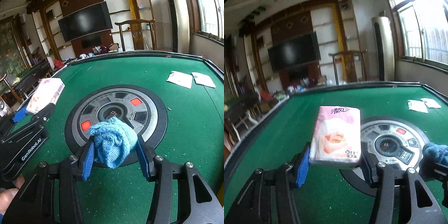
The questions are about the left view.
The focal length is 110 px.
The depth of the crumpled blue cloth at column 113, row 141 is 9.0cm.
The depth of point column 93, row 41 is 202.6cm.
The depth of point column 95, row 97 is 28.1cm.
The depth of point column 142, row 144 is 9.2cm.
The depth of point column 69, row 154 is 17.7cm.
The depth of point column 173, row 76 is 28.5cm.
